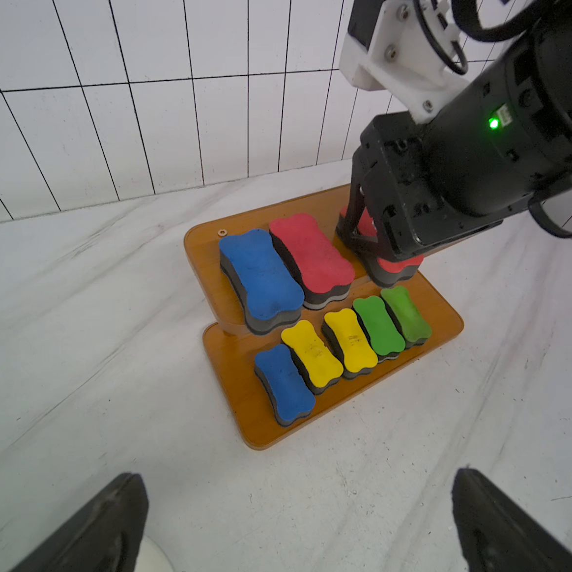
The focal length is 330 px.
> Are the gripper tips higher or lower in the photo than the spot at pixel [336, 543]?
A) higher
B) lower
A) higher
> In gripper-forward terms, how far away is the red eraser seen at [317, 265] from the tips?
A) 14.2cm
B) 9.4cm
A) 14.2cm
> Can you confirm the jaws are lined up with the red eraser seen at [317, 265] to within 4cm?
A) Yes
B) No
A) Yes
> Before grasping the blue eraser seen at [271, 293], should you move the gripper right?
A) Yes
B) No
B) No
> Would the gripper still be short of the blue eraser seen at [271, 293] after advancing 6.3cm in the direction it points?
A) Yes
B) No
A) Yes
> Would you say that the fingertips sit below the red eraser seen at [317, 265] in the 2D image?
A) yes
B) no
A) yes
